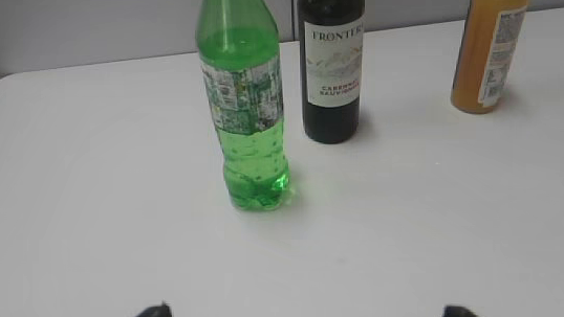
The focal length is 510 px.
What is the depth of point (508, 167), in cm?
53.1
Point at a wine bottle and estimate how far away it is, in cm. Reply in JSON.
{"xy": [330, 60], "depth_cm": 47.5}
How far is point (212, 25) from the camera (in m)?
0.364
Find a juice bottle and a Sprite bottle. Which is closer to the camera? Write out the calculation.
Juice bottle: pixel (489, 45), depth ≈ 53.2 cm
Sprite bottle: pixel (244, 97), depth ≈ 39.2 cm
Comparison: 39.2 < 53.2
Closer: Sprite bottle
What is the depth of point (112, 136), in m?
0.584
